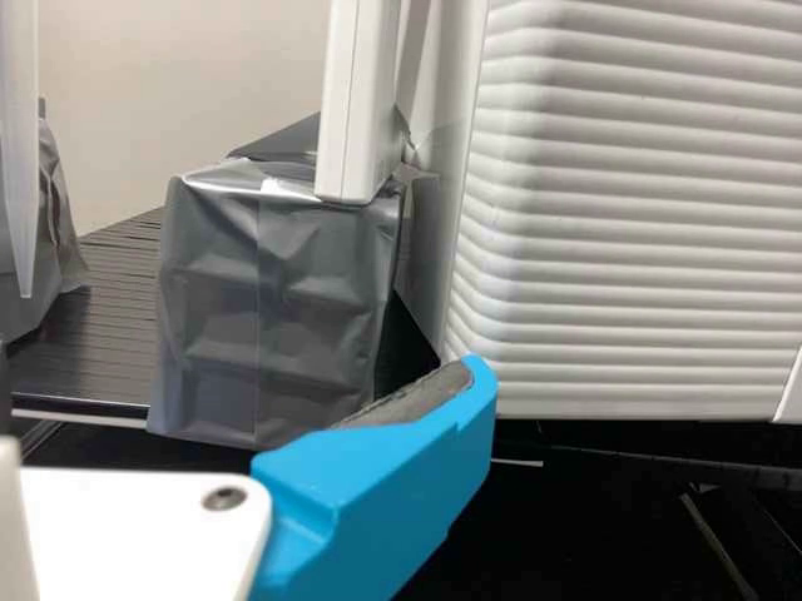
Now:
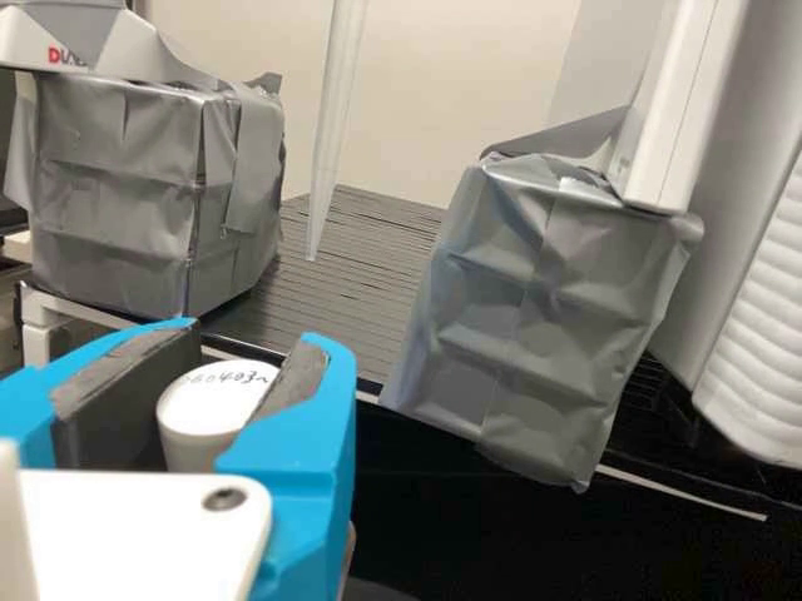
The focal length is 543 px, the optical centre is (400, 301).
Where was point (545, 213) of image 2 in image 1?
[253, 216]
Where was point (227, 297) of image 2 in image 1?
out of view
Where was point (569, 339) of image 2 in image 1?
[311, 335]
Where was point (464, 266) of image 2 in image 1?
[192, 279]
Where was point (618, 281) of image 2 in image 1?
[337, 272]
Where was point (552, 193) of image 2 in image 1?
[253, 196]
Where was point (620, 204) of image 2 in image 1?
[319, 199]
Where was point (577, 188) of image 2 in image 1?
[278, 187]
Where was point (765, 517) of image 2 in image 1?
[541, 463]
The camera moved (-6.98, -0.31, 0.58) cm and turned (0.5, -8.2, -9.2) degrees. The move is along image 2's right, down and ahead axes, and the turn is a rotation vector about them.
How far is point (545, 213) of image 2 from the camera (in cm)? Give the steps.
Match in image 1: (253, 216)
Lens distortion: small
Corrected for the turn = (253, 216) rotated by (-0.5, 8.2, 9.2) degrees = (348, 207)
Shift in x = 348 - 545 = -197 px
Pixels from centre = 348 - 400 = -52 px
Depth = (focal length * move right - pixels from centre * move ahead) / shift = (543 * (-6.98) - (-52) * 0.58) / (-197) = (-3790.14 - (-30.16)) / (-197) = -3759.98 / (-197) = 19.1 cm
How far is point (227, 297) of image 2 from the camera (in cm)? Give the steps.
Match in image 1: out of view, so can't triangulate
Estimated depth: about 30.5 cm
